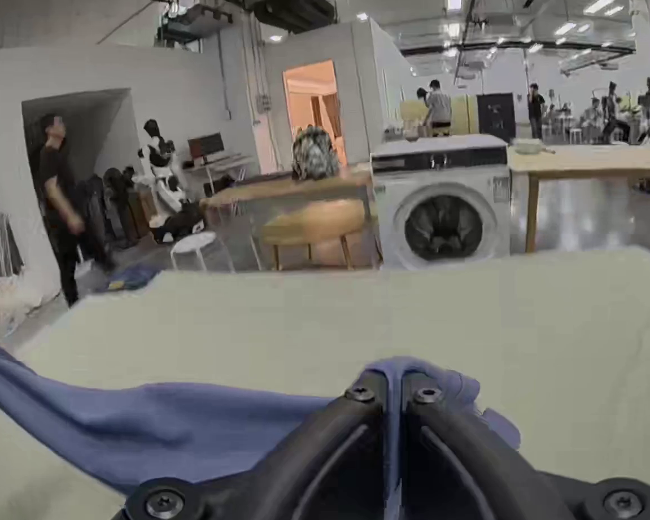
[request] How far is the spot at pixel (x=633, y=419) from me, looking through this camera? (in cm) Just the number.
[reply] 27.4
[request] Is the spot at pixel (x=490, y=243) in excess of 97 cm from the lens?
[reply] yes
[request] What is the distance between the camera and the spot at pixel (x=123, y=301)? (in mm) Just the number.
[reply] 1032
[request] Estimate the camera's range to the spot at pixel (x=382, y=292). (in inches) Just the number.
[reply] 32.1
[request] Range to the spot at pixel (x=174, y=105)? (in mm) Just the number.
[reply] 5024
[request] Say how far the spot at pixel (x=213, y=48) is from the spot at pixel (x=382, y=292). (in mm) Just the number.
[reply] 6848
